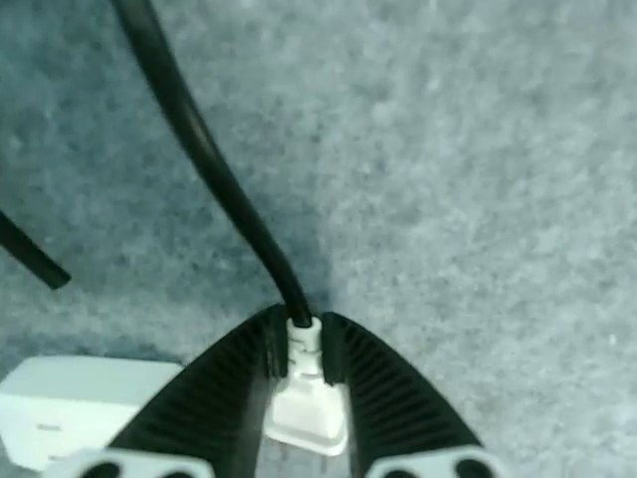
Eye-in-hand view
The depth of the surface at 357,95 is 94 mm.
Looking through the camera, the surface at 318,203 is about 104 mm away.
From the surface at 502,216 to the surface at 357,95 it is 44 mm.
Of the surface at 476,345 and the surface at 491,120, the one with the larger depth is the surface at 476,345.
